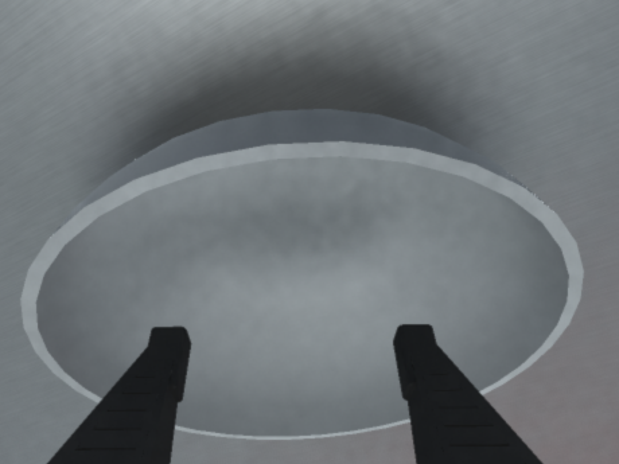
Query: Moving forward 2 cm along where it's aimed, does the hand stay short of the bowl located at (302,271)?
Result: Yes.
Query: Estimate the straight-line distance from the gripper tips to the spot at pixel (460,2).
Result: 9.0 cm away.
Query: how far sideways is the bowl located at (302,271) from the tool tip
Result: From here, 0.4 cm to the right.
